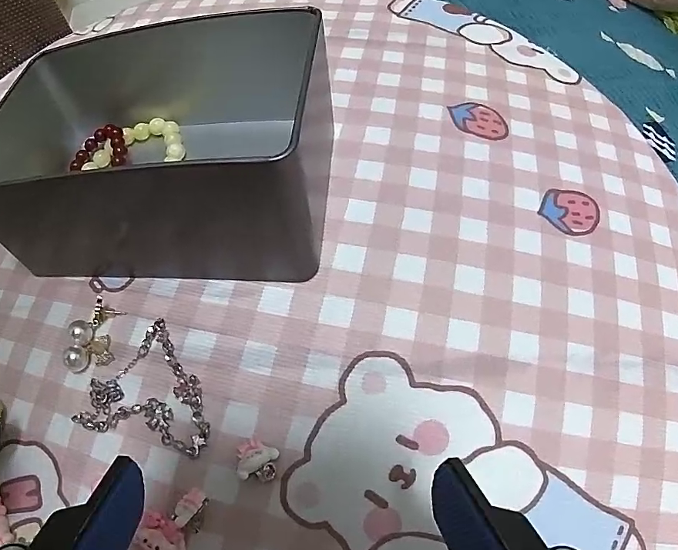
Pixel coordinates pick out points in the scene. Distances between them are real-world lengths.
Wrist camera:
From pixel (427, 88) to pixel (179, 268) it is 163 mm.
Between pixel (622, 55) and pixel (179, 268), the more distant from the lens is pixel (622, 55).
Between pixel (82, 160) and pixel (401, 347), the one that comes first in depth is pixel (401, 347).
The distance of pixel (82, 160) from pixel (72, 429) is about 147 mm.
